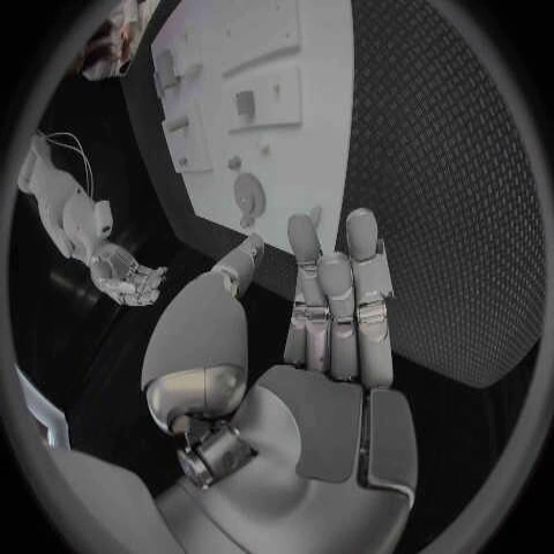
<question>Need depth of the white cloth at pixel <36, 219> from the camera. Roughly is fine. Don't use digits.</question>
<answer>No white cloth in this image.</answer>
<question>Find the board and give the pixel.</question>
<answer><289, 105></answer>
